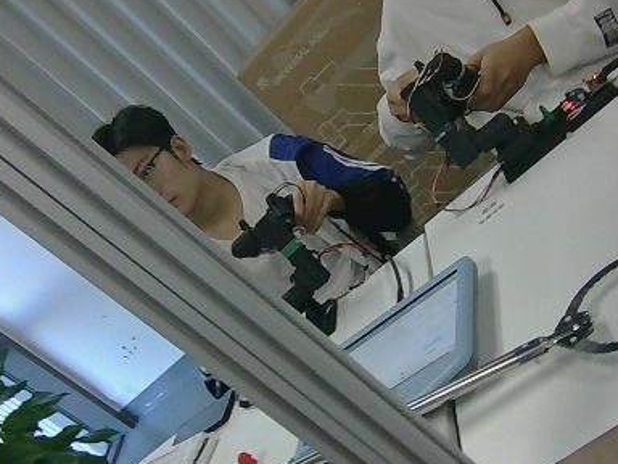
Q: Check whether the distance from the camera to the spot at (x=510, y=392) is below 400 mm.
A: No
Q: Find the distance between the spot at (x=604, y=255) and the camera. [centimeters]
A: 80.2 cm
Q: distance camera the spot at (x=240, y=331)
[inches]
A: 18.5 in
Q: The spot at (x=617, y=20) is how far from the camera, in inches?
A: 46.9 in
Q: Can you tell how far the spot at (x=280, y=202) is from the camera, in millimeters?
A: 1268 mm
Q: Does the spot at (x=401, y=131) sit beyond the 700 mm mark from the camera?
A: Yes
